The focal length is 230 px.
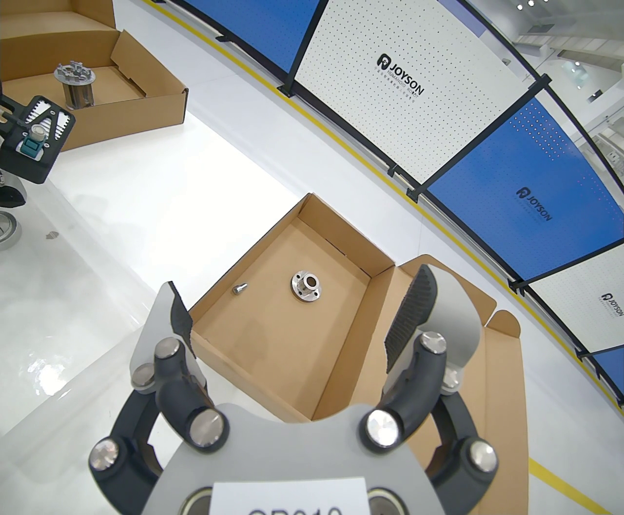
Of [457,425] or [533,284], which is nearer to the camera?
[457,425]

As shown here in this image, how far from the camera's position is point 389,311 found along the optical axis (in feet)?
1.15

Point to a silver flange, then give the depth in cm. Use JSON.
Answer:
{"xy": [305, 282], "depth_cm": 37.7}

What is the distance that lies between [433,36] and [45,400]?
1880 millimetres

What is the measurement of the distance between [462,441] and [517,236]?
2241 millimetres

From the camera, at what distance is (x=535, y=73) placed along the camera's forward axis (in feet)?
3.68

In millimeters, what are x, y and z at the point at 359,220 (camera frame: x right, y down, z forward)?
(341, -187, 1417)

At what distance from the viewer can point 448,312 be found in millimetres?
82

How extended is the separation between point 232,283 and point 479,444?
1.029ft

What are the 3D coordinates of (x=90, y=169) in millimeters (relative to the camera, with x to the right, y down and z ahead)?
(-299, -118, 326)

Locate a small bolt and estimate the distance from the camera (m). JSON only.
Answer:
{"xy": [238, 289], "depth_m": 0.333}

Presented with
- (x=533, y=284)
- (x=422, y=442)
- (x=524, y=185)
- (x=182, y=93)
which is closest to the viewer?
(x=422, y=442)

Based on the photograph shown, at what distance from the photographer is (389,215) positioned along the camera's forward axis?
1.58 metres

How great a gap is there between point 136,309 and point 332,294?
27.4 cm

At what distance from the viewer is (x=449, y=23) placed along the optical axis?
1.12 meters

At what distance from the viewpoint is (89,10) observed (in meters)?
0.41

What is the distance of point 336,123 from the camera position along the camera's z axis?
5.564 ft

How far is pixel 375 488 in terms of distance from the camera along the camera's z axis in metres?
0.05

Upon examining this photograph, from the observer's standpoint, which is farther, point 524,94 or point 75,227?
point 524,94
